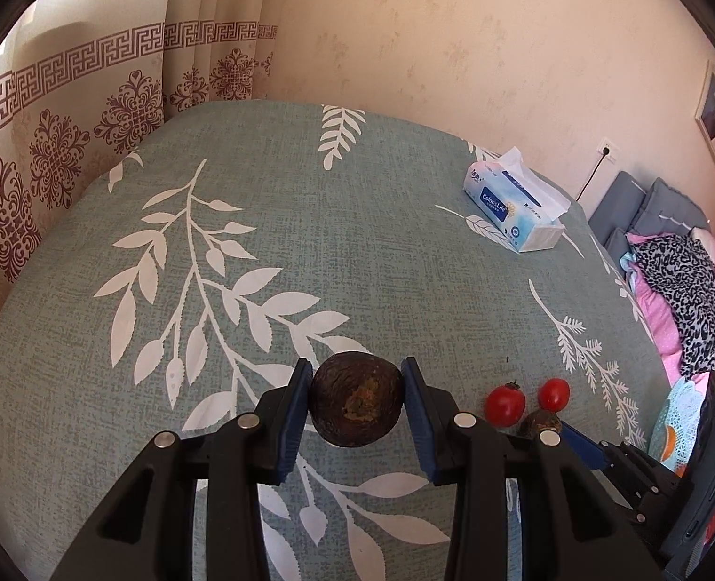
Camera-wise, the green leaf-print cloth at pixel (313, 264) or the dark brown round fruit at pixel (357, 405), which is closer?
dark brown round fruit

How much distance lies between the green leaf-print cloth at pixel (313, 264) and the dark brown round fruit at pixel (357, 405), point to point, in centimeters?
12.9

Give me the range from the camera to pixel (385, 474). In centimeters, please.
13.6

